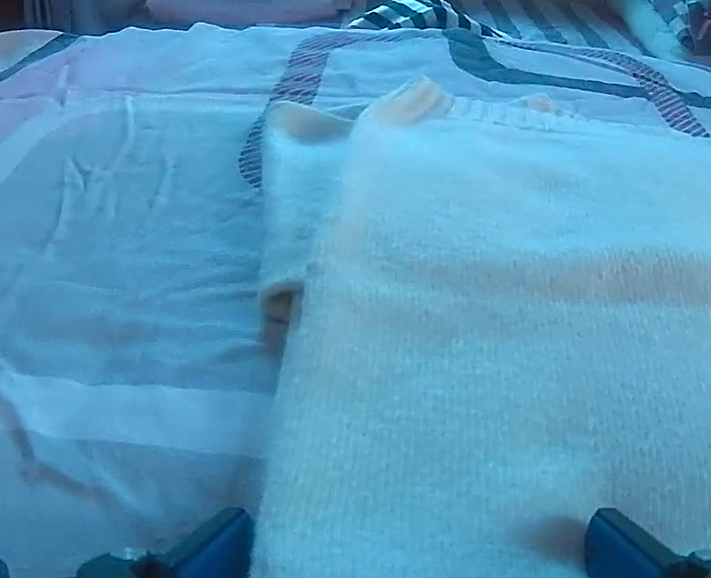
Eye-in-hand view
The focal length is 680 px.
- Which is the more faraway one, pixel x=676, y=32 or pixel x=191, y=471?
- Pixel x=676, y=32.
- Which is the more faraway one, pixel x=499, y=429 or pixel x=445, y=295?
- Pixel x=445, y=295.
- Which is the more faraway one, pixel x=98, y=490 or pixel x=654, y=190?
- Pixel x=654, y=190.
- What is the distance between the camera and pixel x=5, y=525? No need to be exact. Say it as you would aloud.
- Fourteen centimetres.
